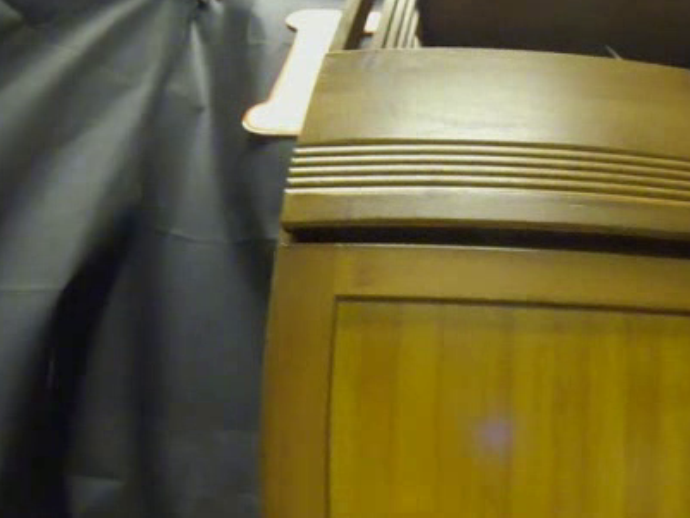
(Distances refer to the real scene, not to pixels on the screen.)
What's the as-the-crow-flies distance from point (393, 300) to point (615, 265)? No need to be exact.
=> roughly 117 mm
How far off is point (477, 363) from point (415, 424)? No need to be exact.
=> I get 45 mm.
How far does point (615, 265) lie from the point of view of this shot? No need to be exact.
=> Estimated at 260 mm.
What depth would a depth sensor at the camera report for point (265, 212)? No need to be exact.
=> 762 mm, roughly.
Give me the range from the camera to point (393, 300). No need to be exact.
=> Around 276 mm.
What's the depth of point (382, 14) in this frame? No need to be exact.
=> The camera is 539 mm from point (382, 14).
